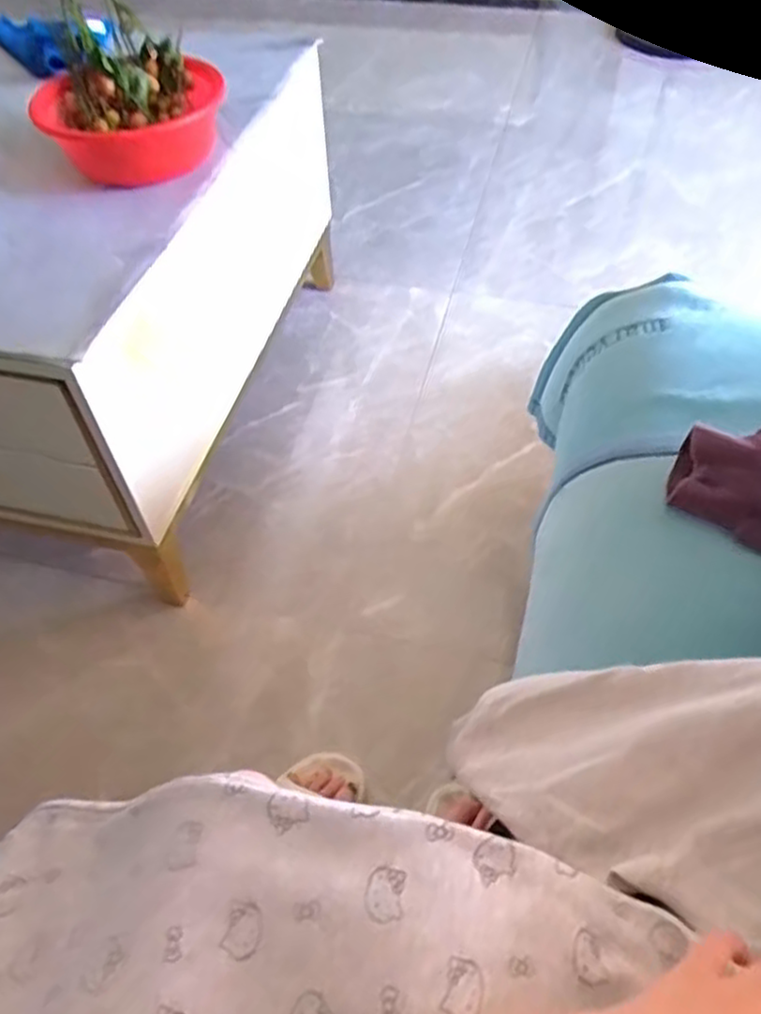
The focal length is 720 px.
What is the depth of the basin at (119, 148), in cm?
90.0
